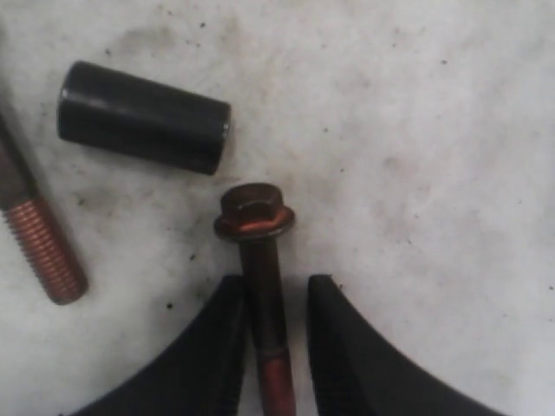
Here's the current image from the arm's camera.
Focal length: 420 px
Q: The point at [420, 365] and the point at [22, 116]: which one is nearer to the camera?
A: the point at [22, 116]
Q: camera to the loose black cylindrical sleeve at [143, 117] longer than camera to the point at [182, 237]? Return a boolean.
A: false
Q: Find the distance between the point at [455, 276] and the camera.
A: 13.3 centimetres
